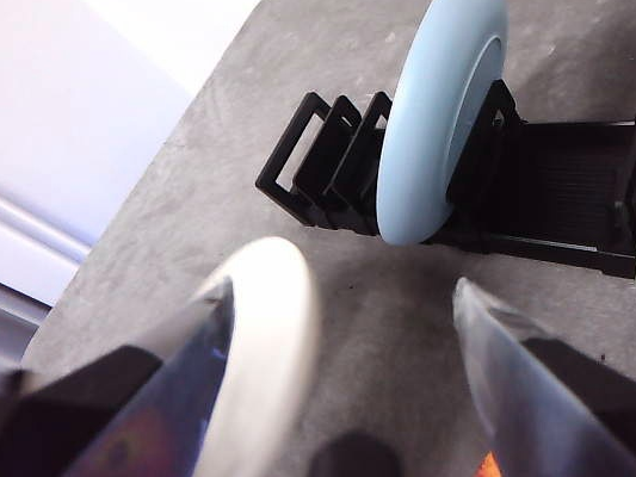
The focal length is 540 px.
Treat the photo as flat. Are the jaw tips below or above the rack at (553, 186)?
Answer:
below
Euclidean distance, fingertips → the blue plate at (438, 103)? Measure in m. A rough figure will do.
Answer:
0.19
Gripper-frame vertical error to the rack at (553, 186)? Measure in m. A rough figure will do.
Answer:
0.07 down
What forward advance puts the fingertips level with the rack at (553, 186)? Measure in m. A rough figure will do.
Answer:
0.27
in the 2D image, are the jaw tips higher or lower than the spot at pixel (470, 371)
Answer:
higher
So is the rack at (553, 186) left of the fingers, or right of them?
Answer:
right
